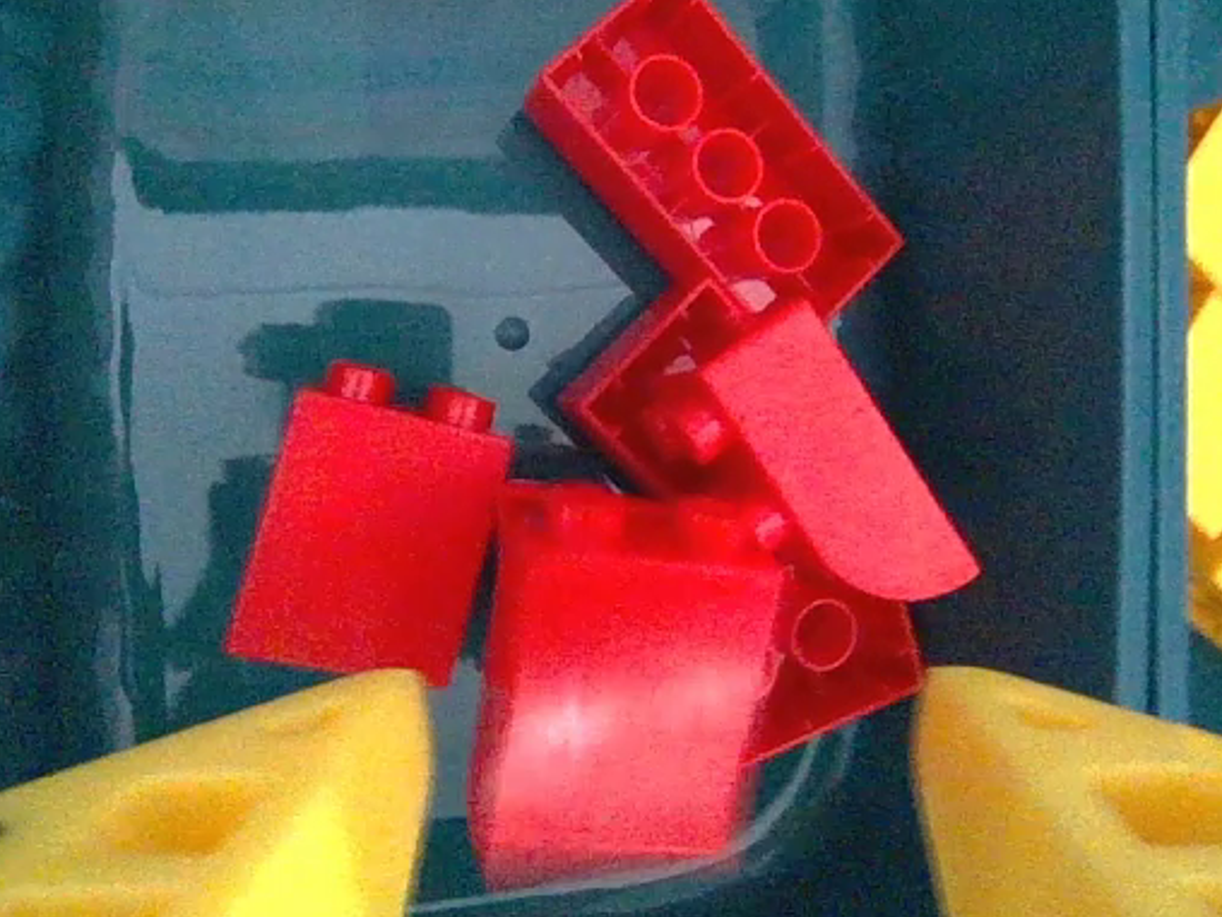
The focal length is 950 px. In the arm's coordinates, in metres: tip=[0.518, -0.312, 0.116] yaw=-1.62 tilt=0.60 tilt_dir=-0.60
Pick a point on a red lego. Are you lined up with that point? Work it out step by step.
Red lego: at (376, 516)
Where the gripper would land if it went straight down: (661, 709)
Offset right in the picture ~ -0.025 m
Offset up in the picture ~ 0.016 m
Picture right, in the arm's axes = (cos(yaw), sin(yaw)) = (cos(-1.62), sin(-1.62)) = (-0.049, -0.999)
Picture up, in the arm's axes = (-sin(yaw), cos(yaw)) = (0.999, -0.049)
Move = offset right * picture right + offset up * picture up = -0.025 * (-0.049, -0.999) + 0.016 * (0.999, -0.049) = (0.017, 0.024) m
New position = tip + move = (0.518, -0.312) + (0.017, 0.024) = (0.535, -0.288) m
Length of the move = sqrt(0.017**2 + 0.024**2) = 0.029 m
Lined up (within 0.02 m)? 0.029 >= 0.02, so no
